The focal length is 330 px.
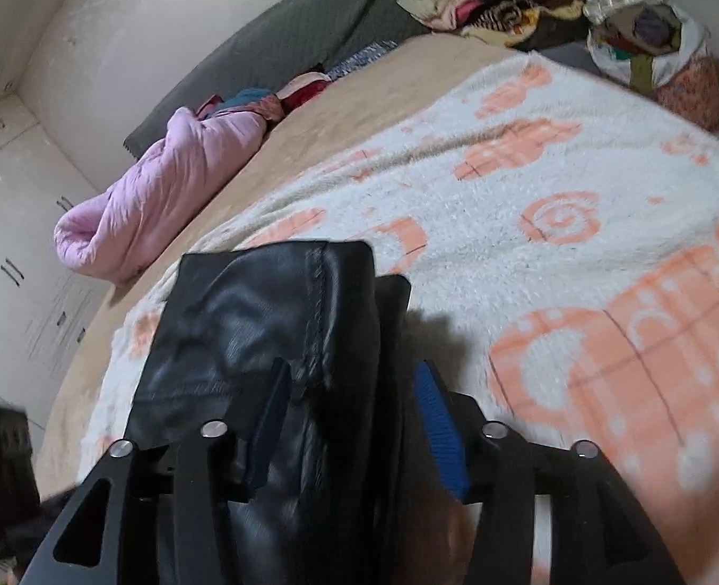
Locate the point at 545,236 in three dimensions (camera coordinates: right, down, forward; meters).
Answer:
(0.134, -0.040, 0.205)

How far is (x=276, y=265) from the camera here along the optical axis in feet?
0.547

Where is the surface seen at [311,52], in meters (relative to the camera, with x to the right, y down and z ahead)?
(-0.259, -1.333, 1.440)

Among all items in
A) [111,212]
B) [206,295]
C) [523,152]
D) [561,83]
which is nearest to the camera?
[206,295]

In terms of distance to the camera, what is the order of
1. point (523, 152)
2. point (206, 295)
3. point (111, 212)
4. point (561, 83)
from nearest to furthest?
point (206, 295) < point (523, 152) < point (561, 83) < point (111, 212)

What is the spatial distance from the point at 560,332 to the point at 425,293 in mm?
105

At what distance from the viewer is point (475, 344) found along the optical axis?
18.9cm

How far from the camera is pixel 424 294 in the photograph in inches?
9.39

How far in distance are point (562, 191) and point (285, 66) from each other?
6.075 ft

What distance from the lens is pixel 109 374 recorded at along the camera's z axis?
53.9 centimetres

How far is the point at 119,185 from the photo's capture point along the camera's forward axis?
86.5 cm

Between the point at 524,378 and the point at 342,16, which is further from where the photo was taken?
the point at 342,16

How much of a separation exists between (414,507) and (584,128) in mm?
356

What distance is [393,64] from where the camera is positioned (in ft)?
3.150

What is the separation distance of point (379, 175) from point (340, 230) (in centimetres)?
10.0

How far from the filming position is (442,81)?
1.870ft

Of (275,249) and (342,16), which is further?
(342,16)

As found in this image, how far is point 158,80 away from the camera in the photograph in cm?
159.5

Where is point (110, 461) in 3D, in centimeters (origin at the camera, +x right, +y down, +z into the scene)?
(-6.1, 4.2, 5.5)

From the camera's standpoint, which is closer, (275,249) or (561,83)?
(275,249)

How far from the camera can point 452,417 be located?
0.269ft

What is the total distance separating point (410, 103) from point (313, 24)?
139.7 cm

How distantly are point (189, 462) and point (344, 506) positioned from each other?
0.069 meters
